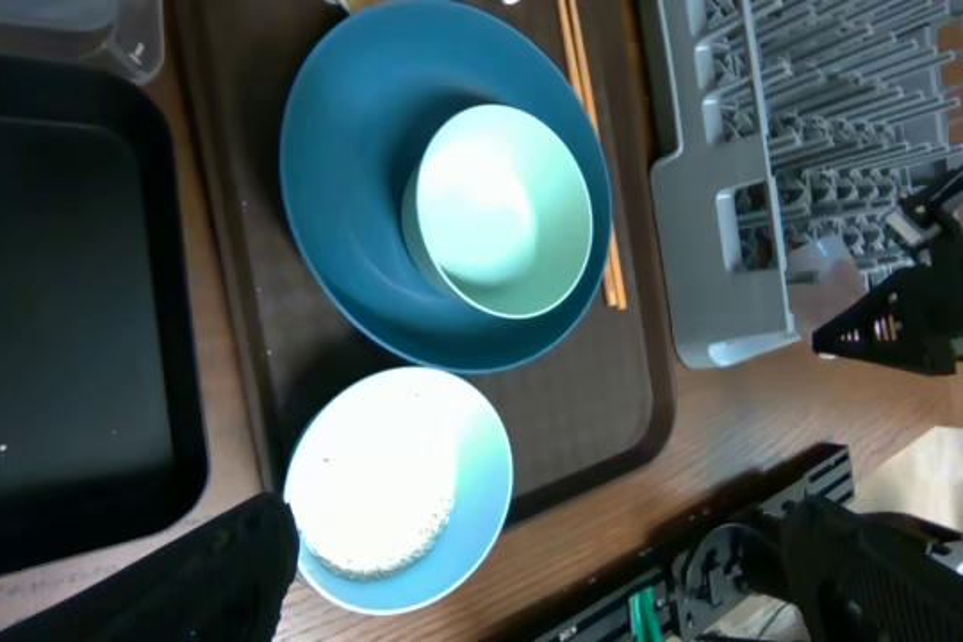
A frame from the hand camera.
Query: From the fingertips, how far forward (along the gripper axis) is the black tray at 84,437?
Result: It's 5.0 inches.
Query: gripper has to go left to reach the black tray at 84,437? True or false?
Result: True.
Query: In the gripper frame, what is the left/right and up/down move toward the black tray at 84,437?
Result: Shift 7.6 inches to the left and 3.2 inches down.
